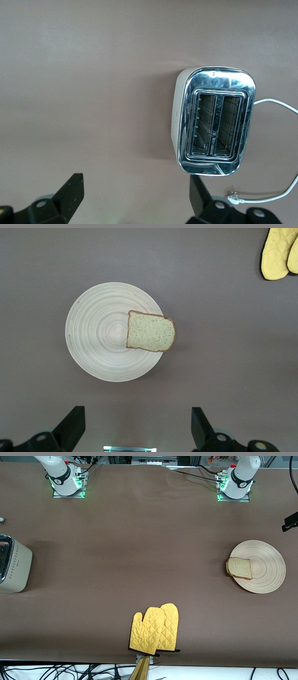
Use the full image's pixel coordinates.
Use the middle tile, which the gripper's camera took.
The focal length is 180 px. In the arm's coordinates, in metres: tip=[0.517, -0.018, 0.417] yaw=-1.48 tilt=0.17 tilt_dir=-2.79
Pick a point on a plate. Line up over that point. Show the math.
Plate: at (89, 340)
Where the gripper would land: (141, 331)
Offset right in the image: about -0.161 m
Offset up in the image: about -0.027 m
Image right, in the arm's axes = (cos(yaw), sin(yaw)) = (cos(-1.48), sin(-1.48)) = (0.091, -0.996)
Image up, in the arm's axes = (-sin(yaw), cos(yaw)) = (0.996, 0.091)
Move = offset right * image right + offset up * image up = -0.161 * (0.091, -0.996) + (-0.027) * (0.996, 0.091) = (-0.042, 0.158) m
New position = tip + move = (0.517, -0.018) + (-0.042, 0.158) = (0.475, 0.140) m
Distance to move = sqrt((-0.042)^2 + 0.158^2) = 0.163 m
Lined up before the move (within 0.02 m)? 0.163 >= 0.02, so no
